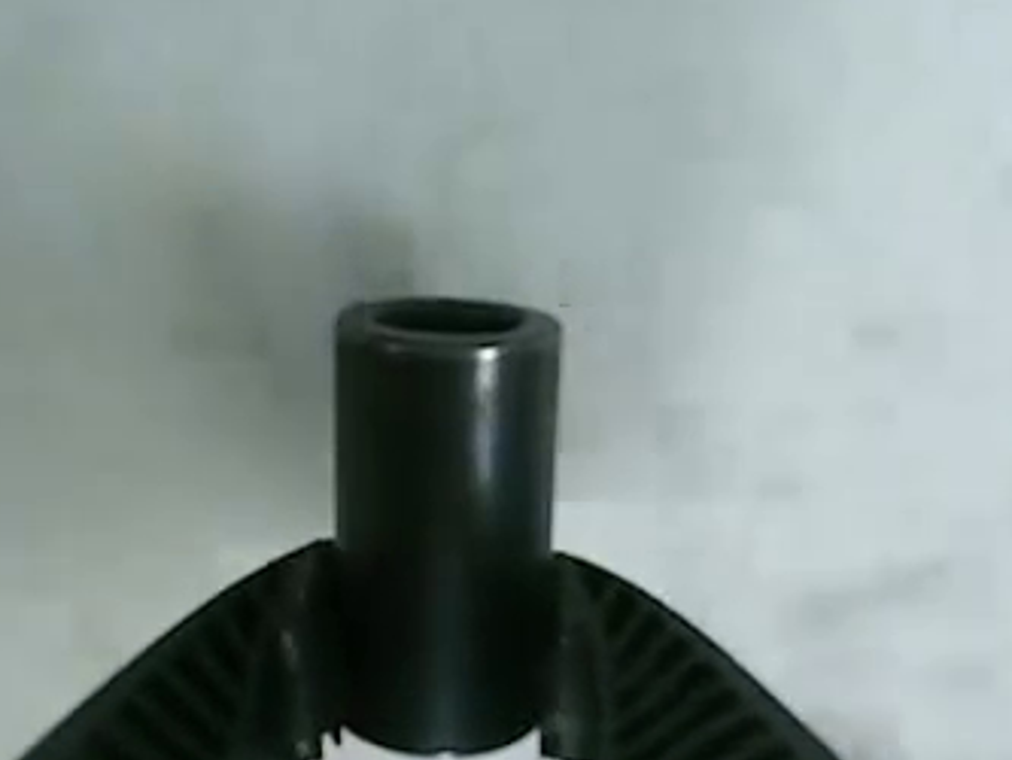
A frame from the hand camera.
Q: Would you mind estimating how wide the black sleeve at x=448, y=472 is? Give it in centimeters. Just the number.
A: 1.9
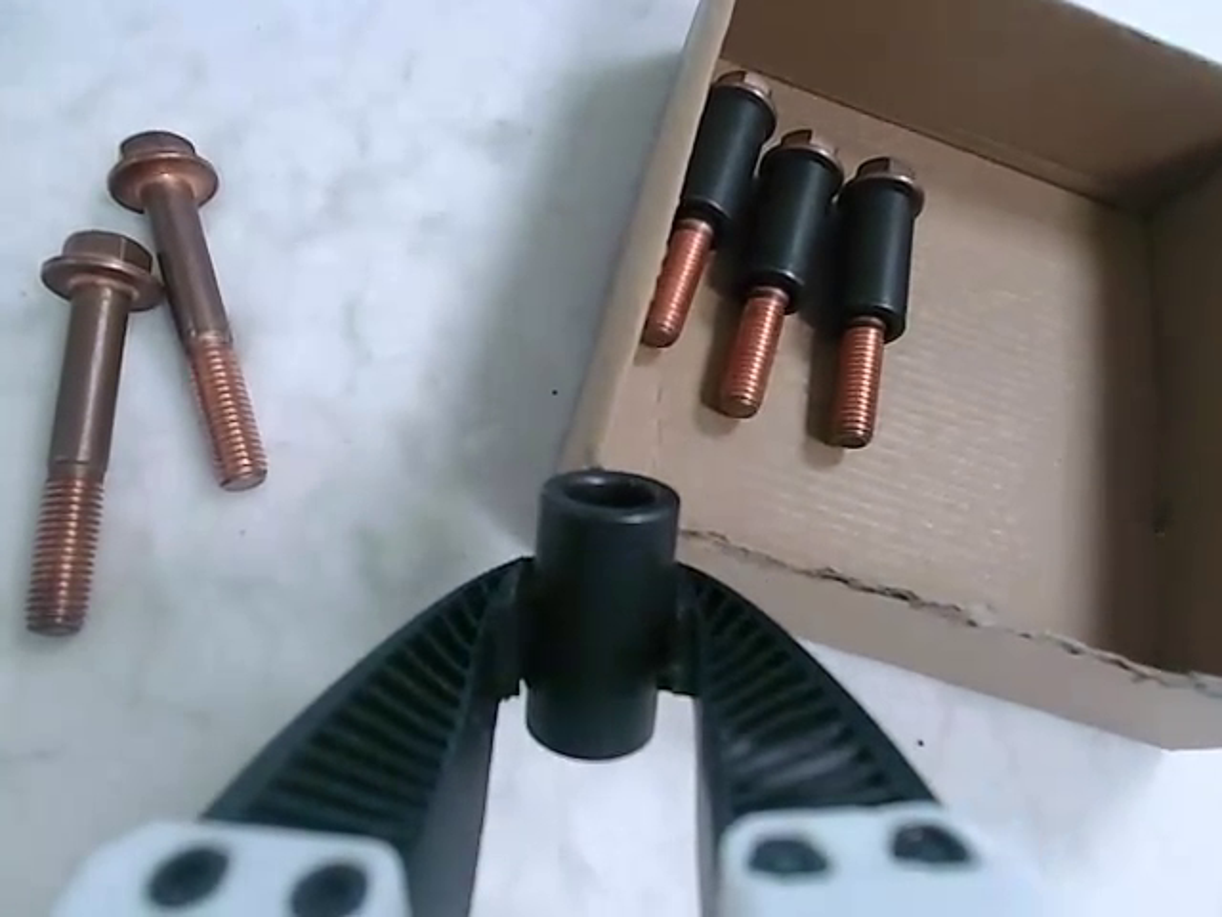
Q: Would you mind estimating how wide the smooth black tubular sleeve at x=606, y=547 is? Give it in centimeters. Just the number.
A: 2.0
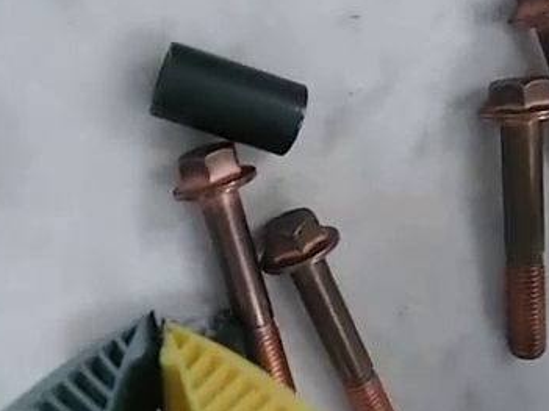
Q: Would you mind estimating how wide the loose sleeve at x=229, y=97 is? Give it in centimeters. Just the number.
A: 1.8
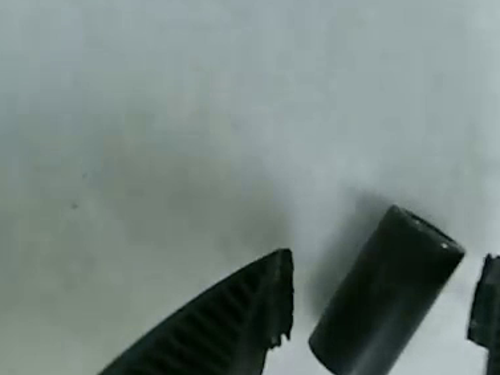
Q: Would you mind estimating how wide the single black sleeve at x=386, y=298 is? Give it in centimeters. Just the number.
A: 1.8
